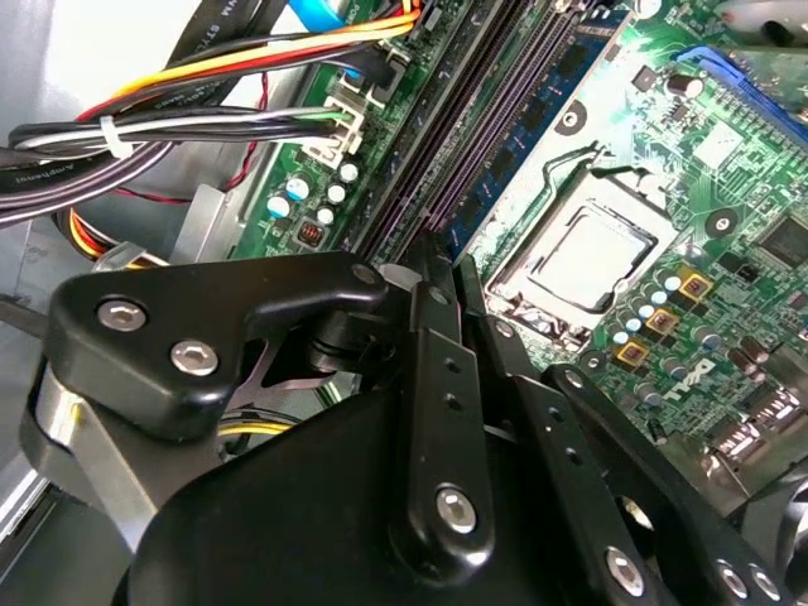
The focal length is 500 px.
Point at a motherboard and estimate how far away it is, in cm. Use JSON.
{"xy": [610, 154], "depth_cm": 17.3}
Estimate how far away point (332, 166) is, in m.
0.15
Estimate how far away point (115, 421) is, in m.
0.07
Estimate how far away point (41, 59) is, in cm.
17.5
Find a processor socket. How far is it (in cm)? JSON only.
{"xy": [601, 234], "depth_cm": 18.4}
